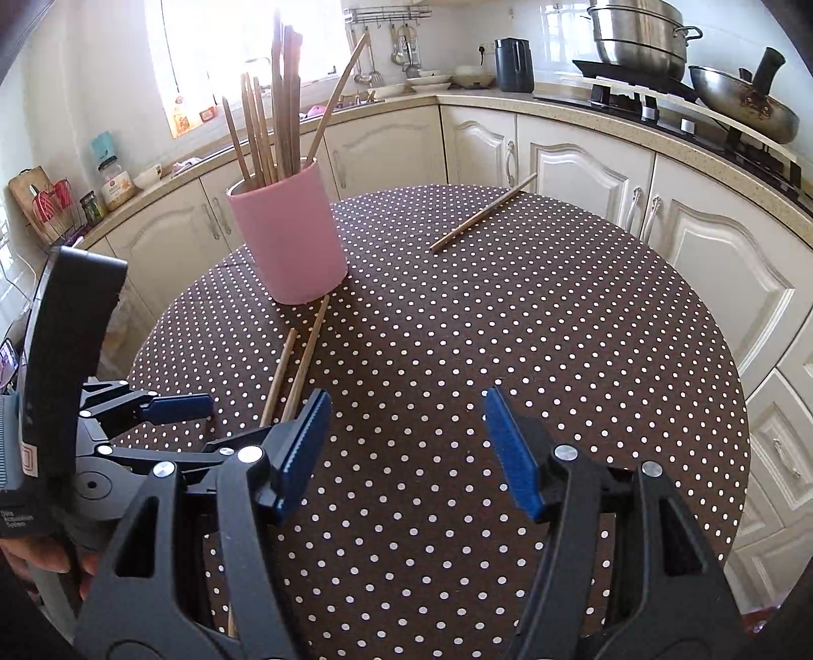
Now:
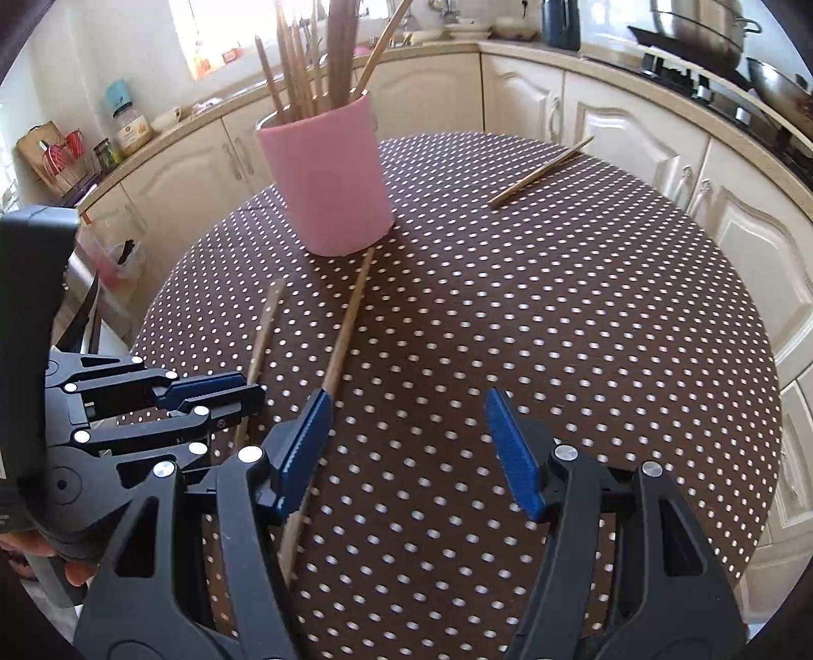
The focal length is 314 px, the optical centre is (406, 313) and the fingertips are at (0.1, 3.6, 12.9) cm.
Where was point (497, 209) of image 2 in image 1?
[437, 253]
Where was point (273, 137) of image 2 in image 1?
[241, 203]
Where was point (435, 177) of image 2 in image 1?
[386, 230]
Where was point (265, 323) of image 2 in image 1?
[239, 363]
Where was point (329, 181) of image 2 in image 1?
[288, 238]
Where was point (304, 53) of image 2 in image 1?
[265, 119]
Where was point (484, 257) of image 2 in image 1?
[423, 295]
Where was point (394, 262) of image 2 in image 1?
[346, 306]
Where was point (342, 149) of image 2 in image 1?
[297, 210]
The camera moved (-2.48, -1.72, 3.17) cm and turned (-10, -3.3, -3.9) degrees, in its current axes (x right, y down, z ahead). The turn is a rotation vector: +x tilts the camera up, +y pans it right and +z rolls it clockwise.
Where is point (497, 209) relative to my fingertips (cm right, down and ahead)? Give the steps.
Match in image 1: (437, 253)
Lens distortion: too large to triangulate
Depth by eye ≈ 25.5 cm
Right of the camera ≈ 7.9 cm
Down from the camera ≈ -9.1 cm
Offset = (right, down, depth) − fingertips = (7.9, -9.1, 25.5) − (0.1, 3.6, 12.9) = (7.8, -12.7, 12.6) cm
Would closing now pinch that exact spot? no
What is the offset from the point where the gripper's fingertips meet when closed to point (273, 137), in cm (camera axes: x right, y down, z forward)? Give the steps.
Match in image 1: (241, 203)
Lens distortion: too large to triangulate
Depth by eye ≈ 16.6 cm
Right of the camera ≈ -8.6 cm
Down from the camera ≈ -11.3 cm
Offset = (right, down, depth) − fingertips = (-8.6, -11.3, 16.6) − (0.1, 3.6, 12.9) = (-8.7, -14.9, 3.7) cm
Would closing now pinch that exact spot? no
